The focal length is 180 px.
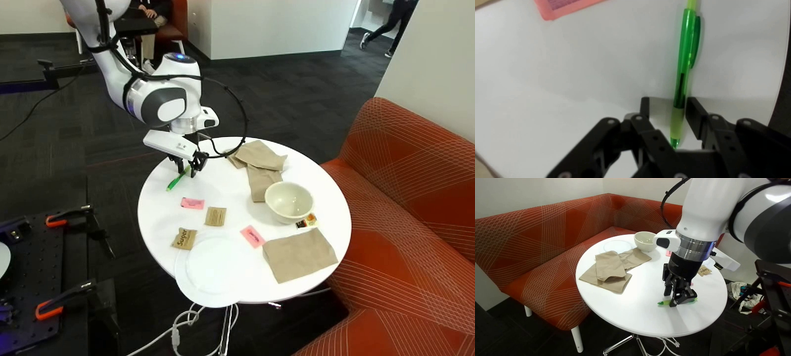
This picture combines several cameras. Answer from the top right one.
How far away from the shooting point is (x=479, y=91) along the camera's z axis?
0.159 meters

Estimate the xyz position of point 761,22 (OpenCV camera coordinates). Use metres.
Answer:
(0.103, -0.054, 0.146)

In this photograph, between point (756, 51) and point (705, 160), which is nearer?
point (705, 160)

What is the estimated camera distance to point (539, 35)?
0.143 m

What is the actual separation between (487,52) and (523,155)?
104mm

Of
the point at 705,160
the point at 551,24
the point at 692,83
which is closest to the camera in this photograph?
the point at 705,160

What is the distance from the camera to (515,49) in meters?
0.147

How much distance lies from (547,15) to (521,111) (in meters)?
0.092

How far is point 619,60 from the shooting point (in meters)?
0.153

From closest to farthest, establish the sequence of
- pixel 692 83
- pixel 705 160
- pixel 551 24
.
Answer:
pixel 705 160 → pixel 551 24 → pixel 692 83

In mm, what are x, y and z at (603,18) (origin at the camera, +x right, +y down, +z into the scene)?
(-24, -55, 140)

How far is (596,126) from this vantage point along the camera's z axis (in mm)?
115

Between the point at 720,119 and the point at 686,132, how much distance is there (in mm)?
62

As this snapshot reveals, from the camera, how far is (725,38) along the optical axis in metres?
0.149

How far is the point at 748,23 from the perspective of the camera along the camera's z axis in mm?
145

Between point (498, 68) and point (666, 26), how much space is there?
5.65 inches

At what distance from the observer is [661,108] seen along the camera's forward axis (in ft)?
0.560

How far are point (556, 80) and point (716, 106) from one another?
148 mm

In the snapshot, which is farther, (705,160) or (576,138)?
(576,138)

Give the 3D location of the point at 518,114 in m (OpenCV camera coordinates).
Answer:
(-0.108, 0.023, 0.169)

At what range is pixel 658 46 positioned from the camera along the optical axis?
149mm
